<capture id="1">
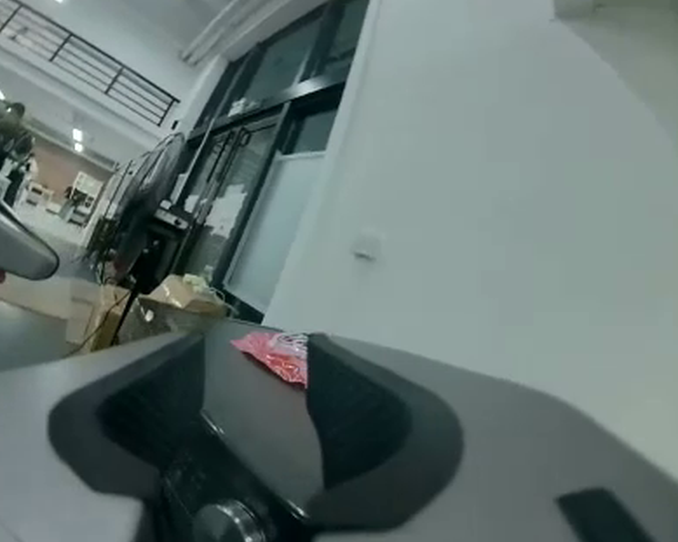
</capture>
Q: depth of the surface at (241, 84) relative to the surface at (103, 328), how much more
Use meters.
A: 2.10 m
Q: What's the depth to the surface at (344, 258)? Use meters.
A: 1.12 m
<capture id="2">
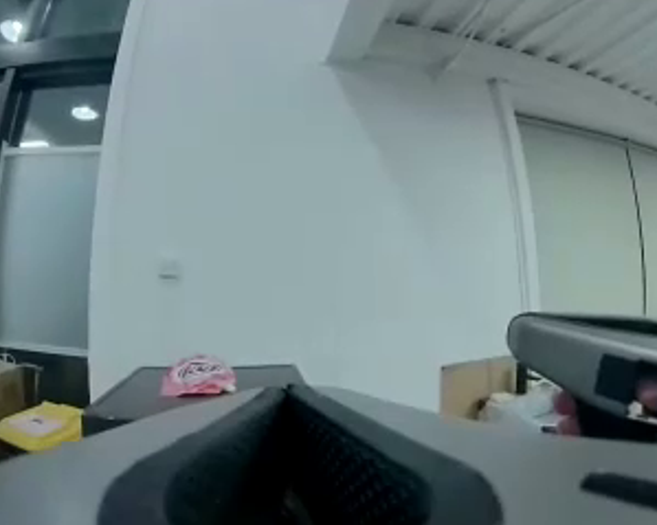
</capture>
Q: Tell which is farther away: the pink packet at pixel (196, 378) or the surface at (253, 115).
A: the surface at (253, 115)
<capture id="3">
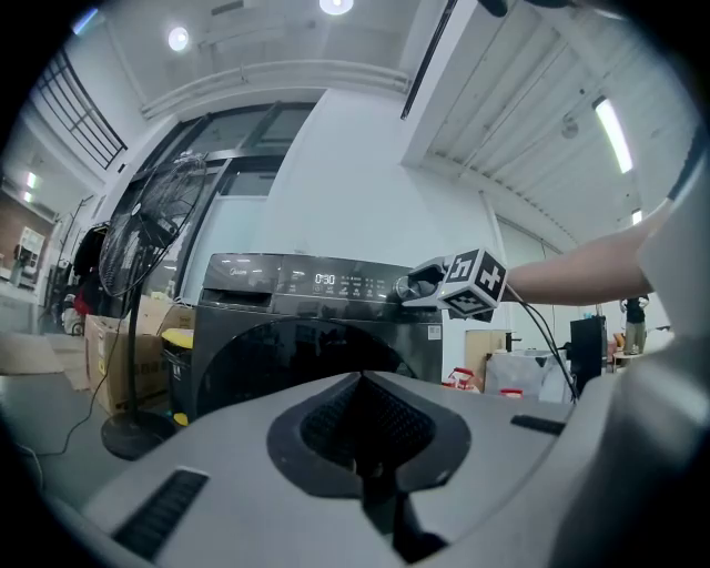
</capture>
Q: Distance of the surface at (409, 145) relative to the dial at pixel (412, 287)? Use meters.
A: 1.66 m
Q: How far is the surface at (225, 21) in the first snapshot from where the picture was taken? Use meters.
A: 2.94 m
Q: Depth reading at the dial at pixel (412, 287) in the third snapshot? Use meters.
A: 0.37 m
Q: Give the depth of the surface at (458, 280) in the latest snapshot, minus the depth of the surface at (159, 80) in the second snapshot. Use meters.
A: -1.18 m
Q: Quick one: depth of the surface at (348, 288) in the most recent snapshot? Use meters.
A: 0.34 m
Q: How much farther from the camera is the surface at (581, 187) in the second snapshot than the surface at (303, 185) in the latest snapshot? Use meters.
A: 0.99 m
